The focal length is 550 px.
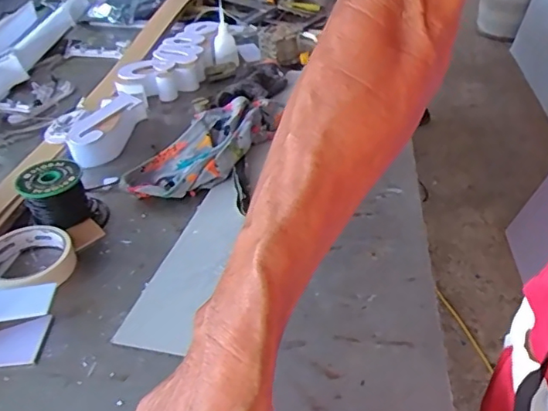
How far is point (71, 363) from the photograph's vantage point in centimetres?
48.9

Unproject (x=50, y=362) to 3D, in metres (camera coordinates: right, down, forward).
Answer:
(-0.197, 0.139, 0.493)

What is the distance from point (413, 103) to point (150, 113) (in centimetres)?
62.1

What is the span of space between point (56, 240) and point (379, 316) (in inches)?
14.12

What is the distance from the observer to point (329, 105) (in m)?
0.308

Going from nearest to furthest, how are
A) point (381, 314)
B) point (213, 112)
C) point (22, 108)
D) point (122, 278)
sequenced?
1. point (381, 314)
2. point (122, 278)
3. point (213, 112)
4. point (22, 108)

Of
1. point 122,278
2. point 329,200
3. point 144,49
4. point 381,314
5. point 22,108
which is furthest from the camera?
point 144,49

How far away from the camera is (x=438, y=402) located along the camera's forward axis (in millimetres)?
429

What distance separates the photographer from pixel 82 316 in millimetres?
533

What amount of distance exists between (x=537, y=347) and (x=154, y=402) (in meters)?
0.256

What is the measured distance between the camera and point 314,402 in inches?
17.11

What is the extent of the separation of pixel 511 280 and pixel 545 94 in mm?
839

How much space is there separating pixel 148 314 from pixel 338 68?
32.0 centimetres

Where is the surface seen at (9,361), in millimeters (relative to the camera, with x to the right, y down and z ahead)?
(-234, 139, 498)

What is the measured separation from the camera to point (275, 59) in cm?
96.0

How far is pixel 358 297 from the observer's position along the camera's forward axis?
0.525 m

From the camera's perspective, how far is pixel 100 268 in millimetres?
590

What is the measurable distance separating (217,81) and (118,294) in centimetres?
50.5

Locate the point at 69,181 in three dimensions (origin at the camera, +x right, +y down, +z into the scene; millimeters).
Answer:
(-225, -27, 616)

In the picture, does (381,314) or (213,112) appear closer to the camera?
(381,314)

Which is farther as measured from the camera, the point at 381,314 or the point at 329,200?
the point at 381,314

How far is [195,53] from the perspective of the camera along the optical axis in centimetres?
96.2

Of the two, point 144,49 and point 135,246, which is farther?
point 144,49
